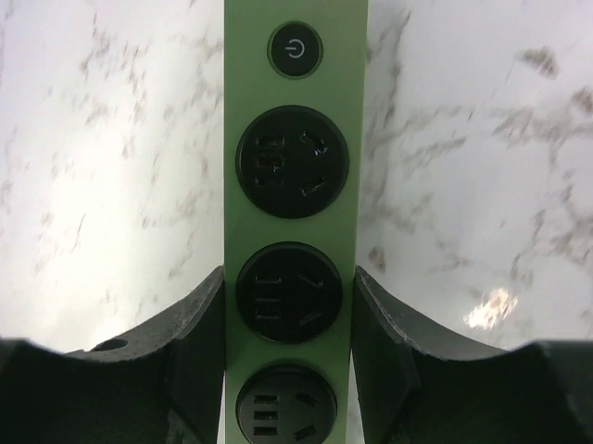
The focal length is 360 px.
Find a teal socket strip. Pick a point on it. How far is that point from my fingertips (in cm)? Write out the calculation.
Where the fingertips would meet: at (290, 273), depth ≈ 14.9 cm
Teal socket strip: at (264, 80), depth ≈ 11.6 cm
Ahead = object depth − fingertip depth = 11.6 − 14.9 = -3.3 cm
Right of the fingertips ≈ -0.8 cm
Down from the fingertips ≈ -6.6 cm
Total distance = √(ahead² + right² + down²) = √((-3.3)² + (-0.8)² + (-6.6)²) = 7.4 cm
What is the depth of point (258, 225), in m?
0.12
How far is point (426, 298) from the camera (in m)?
0.15
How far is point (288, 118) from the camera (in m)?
0.12
